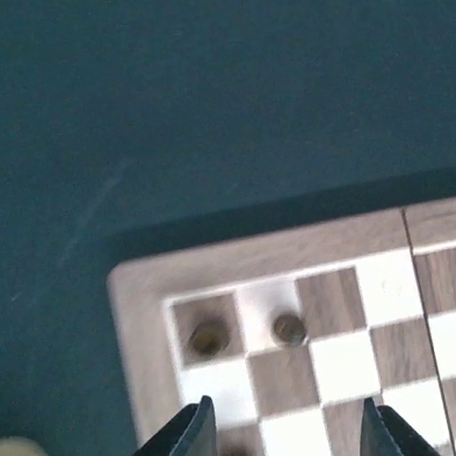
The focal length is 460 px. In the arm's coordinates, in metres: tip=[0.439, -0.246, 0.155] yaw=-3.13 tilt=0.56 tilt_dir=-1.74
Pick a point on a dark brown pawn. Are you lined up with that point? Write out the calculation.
Dark brown pawn: pixel (289, 331)
Going straight down, the gripper lands at: (264, 368)
Error right in the image ≈ 0.011 m
Error up in the image ≈ 0.017 m
Image right, in the arm's axes = (cos(yaw), sin(yaw)) = (cos(-3.13), sin(-3.13)) = (-1.000, -0.012)
Image up, in the arm's axes = (-sin(yaw), cos(yaw)) = (0.012, -1.000)
Move = error right × image right + error up × image up = 0.011 × (-1.000, -0.012) + 0.017 × (0.012, -1.000) = (-0.011, -0.017) m
Target = tip + move = (0.439, -0.246) + (-0.011, -0.017) = (0.428, -0.263) m
Distance to move = √((-0.011)² + (-0.017)²) = 0.02025 m
Lined up (within 0.02 m)? 0.02025 ≥ 0.02, so no
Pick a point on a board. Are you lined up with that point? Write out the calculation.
Board: pixel (428, 303)
Going straight down, the gripper lands at: (264, 368)
Error right in the image ≈ 0.079 m
Error up in the image ≈ 0.030 m
Image right, in the arm's axes = (cos(yaw), sin(yaw)) = (cos(-3.13), sin(-3.13)) = (-1.000, -0.012)
Image up, in the arm's axes = (-sin(yaw), cos(yaw)) = (0.012, -1.000)
Move = error right × image right + error up × image up = 0.079 × (-1.000, -0.012) + 0.030 × (0.012, -1.000) = (-0.079, -0.031) m
Target = tip + move = (0.439, -0.246) + (-0.079, -0.031) = (0.360, -0.277) m
Distance to move = √((-0.079)² + (-0.031)²) = 0.085 m
Lined up (within 0.02 m)? 0.085 ≥ 0.02, so no
